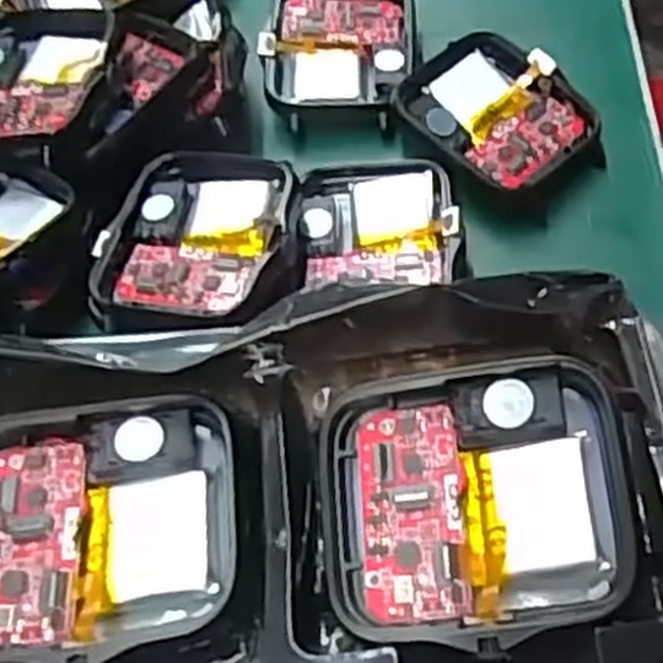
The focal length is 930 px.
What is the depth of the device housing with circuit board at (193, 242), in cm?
19.7
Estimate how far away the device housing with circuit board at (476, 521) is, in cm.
13.0
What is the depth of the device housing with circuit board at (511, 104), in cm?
21.9
